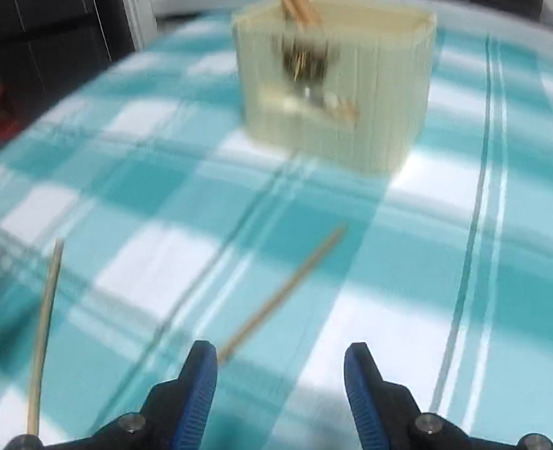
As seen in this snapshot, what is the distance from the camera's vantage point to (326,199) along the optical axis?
0.991 ft

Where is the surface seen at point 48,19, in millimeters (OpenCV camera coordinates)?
(-723, -668, 909)

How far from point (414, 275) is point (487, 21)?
584mm

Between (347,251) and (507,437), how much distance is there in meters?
0.165

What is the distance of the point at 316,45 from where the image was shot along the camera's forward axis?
25.7 cm

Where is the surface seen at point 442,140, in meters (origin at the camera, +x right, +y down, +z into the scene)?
(0.168, -0.088, 0.351)

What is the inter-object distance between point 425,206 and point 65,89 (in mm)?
1264

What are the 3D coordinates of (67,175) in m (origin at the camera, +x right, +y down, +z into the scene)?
(-0.230, -0.058, 0.367)

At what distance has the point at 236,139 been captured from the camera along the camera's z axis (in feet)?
1.229

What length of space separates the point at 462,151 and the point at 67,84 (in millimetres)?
1228

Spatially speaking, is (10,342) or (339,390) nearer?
(339,390)

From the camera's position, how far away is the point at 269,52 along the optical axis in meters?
0.285

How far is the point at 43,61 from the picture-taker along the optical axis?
3.446ft

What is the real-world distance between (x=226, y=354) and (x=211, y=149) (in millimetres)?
218

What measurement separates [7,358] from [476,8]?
2.868 feet

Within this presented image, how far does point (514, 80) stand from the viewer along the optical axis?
1.503 feet

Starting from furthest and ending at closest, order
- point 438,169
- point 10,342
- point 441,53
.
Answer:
point 441,53 > point 438,169 > point 10,342

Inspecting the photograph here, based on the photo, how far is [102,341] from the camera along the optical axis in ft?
0.737

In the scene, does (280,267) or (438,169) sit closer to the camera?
(280,267)

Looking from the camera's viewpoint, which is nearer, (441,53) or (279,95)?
(279,95)

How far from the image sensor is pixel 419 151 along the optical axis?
33.8 cm

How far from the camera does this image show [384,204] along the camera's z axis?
0.292 m

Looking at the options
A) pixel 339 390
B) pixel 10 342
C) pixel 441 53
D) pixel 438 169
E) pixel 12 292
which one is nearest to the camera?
pixel 339 390
